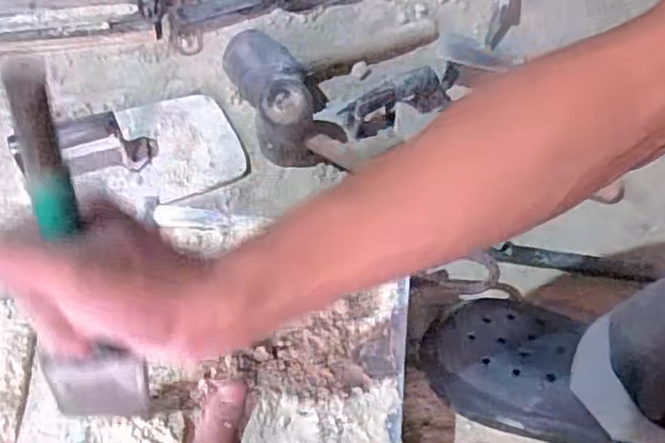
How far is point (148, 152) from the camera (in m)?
0.631
